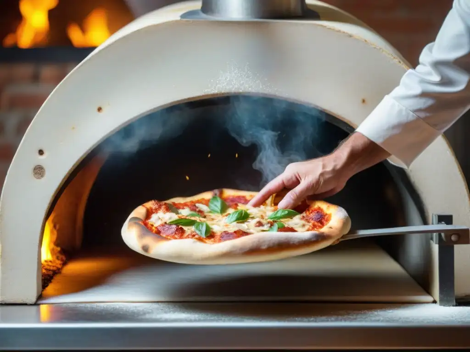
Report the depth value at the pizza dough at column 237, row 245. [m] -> 1.174 m.
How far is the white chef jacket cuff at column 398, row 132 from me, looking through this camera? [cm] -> Approximately 126.3 cm.
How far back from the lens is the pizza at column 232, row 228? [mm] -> I'd say 1293 mm.
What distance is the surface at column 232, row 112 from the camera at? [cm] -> Close to 153.5 cm.
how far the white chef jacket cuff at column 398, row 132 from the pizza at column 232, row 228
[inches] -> I'd say 11.0 in.
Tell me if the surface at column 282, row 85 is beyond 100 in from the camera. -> no
